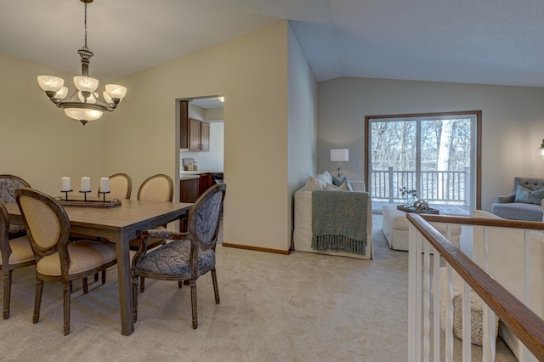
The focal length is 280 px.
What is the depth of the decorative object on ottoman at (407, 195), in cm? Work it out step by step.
Opposite edges: (406, 187), (406, 204)
Actual size: about 26.6 cm
Size in the image = 204 - 187 = 17 px
Depth = focal length * actual size / size in the image = 280 * 26.6 / 17 = 438.1 cm
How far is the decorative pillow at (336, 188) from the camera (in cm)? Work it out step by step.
Opposite edges: (325, 188), (349, 188)
Actual size: about 30.1 cm
Size in the image = 349 - 325 = 24 px
Depth = focal length * actual size / size in the image = 280 * 30.1 / 24 = 351.2 cm
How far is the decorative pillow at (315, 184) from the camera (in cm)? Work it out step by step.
Opposite edges: (304, 184), (326, 184)
Actual size: about 28.2 cm
Size in the image = 326 - 304 = 22 px
Depth = focal length * actual size / size in the image = 280 * 28.2 / 22 = 358.9 cm
